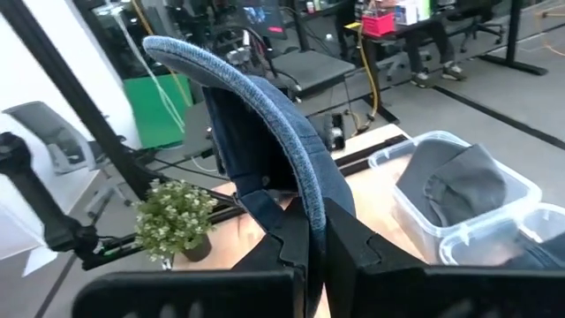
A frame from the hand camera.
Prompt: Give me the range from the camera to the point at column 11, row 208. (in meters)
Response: The camera is 2.61 meters from the point at column 11, row 208.

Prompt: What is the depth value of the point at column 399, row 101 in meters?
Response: Roughly 2.97 meters from the viewpoint.

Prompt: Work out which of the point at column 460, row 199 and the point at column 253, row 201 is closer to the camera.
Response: The point at column 253, row 201, it seems.

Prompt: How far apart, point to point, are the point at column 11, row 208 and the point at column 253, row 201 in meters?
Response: Somewhere around 3.58 meters.

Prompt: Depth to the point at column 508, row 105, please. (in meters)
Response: 2.34 meters.

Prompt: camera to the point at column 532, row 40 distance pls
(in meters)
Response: Around 3.12 meters.

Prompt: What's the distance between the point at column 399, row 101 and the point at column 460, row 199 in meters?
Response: Approximately 2.67 meters.

